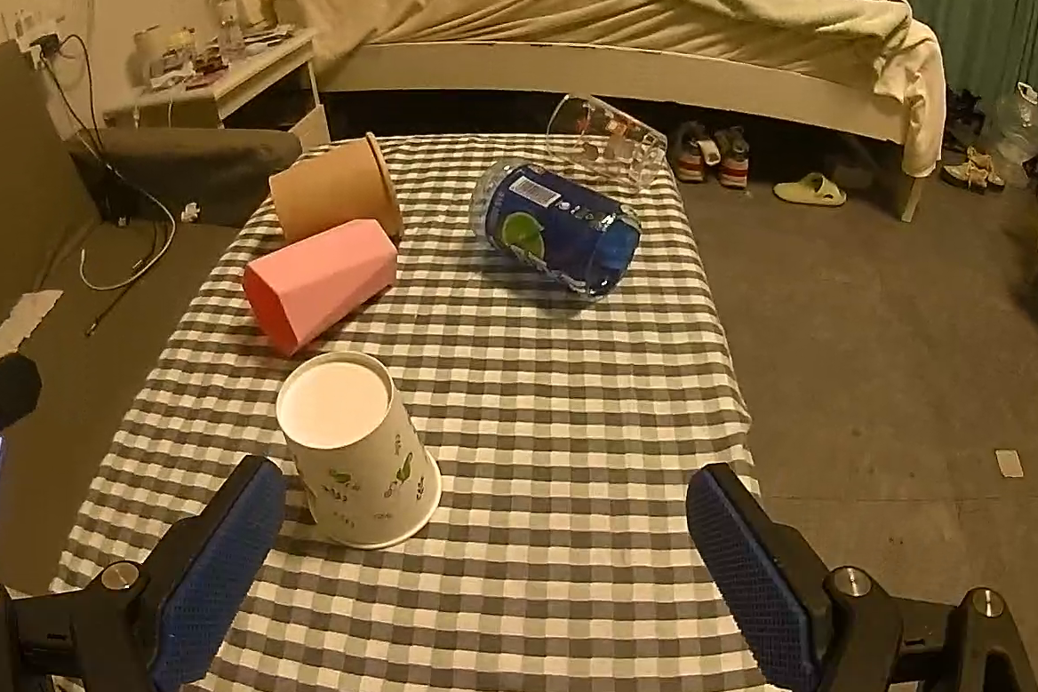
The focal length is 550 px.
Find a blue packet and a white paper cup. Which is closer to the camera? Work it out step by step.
Blue packet: at (560, 228), depth ≈ 35.1 cm
White paper cup: at (360, 455), depth ≈ 21.4 cm
Compare the depths: 21.4 < 35.1
Closer: white paper cup
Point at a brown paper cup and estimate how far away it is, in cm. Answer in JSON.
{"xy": [333, 188], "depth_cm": 38.3}
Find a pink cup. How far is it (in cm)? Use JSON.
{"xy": [320, 282], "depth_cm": 33.2}
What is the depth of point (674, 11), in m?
1.17
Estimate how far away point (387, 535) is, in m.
0.25
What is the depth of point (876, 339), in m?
1.00
